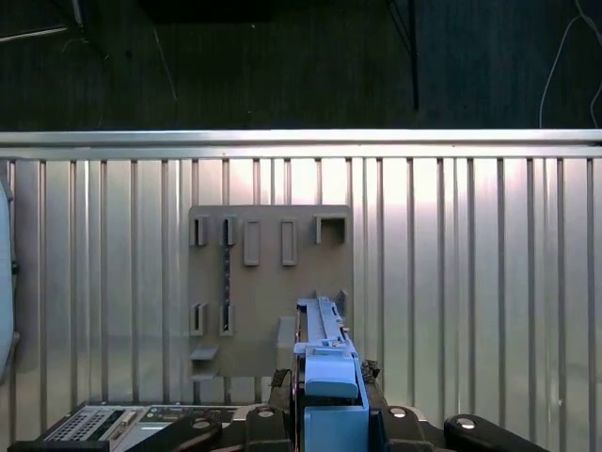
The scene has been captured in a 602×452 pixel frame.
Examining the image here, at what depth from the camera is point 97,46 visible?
125.4 centimetres

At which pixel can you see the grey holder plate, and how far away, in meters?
(268,283), 0.469 meters

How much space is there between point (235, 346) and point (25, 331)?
0.273 m

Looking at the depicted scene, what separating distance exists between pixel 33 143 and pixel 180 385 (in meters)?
0.366

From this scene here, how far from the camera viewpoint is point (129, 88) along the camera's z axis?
1.306m

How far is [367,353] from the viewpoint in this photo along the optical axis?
0.480 m

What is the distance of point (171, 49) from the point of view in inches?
51.49

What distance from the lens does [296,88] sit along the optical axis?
130.8cm

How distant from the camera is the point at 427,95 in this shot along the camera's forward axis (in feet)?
4.293

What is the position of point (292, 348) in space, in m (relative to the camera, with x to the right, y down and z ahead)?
(-0.008, 0.105, 0.329)

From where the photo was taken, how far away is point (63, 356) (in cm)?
47.6

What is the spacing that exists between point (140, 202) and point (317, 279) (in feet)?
0.810

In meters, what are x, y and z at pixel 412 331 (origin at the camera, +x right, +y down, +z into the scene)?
(0.144, 0.132, 0.481)

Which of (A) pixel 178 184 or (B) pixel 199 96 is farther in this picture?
(B) pixel 199 96

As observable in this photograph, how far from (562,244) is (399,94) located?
962mm

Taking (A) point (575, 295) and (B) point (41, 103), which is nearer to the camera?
(A) point (575, 295)

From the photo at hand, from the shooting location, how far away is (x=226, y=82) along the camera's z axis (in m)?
1.308

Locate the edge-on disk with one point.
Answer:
[324,344]
